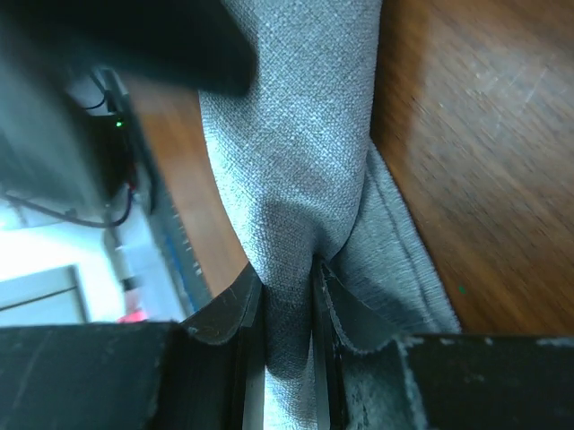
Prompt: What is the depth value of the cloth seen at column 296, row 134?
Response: Approximately 10.6 centimeters.

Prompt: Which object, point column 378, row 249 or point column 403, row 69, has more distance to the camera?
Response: Point column 378, row 249.

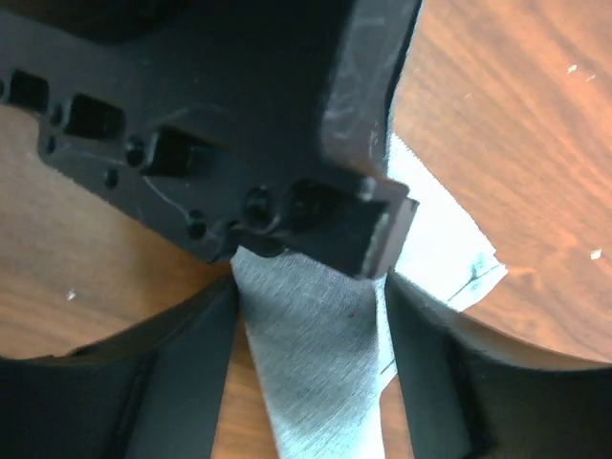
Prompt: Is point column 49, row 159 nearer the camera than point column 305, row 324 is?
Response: Yep.

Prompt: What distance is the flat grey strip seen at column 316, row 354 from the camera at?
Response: Approximately 14.3 centimeters.

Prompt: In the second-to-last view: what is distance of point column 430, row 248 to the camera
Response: Approximately 10.7 centimeters.

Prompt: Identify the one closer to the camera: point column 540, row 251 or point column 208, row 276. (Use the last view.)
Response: Point column 208, row 276.

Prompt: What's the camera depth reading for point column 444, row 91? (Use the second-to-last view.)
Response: Approximately 9.2 centimeters.

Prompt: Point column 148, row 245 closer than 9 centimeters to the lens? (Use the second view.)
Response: Nope.

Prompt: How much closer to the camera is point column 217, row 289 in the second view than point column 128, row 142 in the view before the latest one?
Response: 29.7 centimeters.

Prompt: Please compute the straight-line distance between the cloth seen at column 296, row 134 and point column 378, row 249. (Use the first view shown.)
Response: Approximately 4.8 centimeters.

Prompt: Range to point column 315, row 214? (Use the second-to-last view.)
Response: Approximately 11.6 centimeters.

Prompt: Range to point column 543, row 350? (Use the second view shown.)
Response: Approximately 7.4 centimeters.

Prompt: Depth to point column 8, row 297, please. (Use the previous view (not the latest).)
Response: Approximately 186.5 centimeters.

